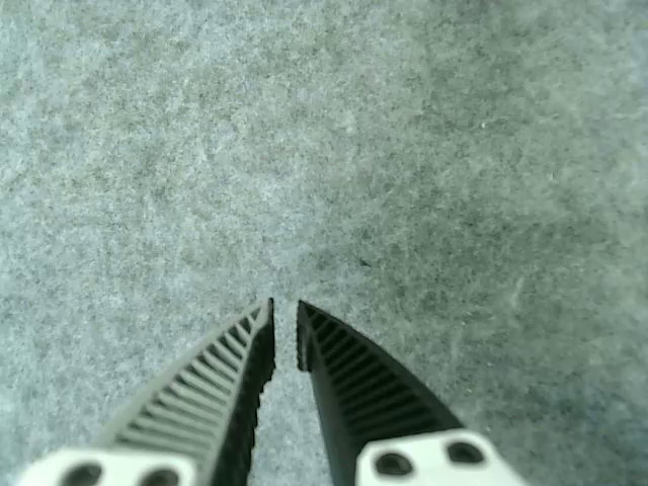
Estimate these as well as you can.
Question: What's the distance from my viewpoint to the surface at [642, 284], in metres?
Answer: 0.146 metres or so.

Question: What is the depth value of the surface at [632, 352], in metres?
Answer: Maybe 0.145 metres.

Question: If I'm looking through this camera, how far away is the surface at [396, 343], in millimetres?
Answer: Maybe 155 millimetres.

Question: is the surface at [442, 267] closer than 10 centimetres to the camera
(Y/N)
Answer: N

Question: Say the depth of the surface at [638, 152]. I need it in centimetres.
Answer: I'd estimate 14.9 centimetres.

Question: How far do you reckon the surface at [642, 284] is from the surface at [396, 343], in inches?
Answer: Looks like 3.2 inches.

